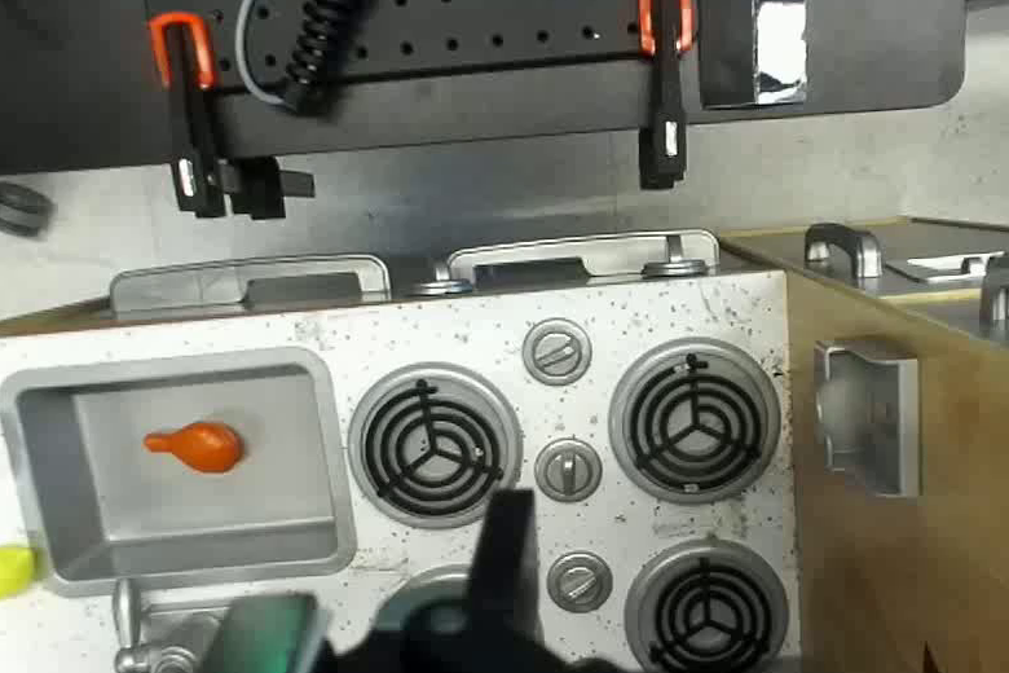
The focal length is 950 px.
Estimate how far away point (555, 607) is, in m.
0.779
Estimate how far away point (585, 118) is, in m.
0.558
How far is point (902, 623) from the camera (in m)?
0.522
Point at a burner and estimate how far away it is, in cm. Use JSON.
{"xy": [433, 423], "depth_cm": 72.1}
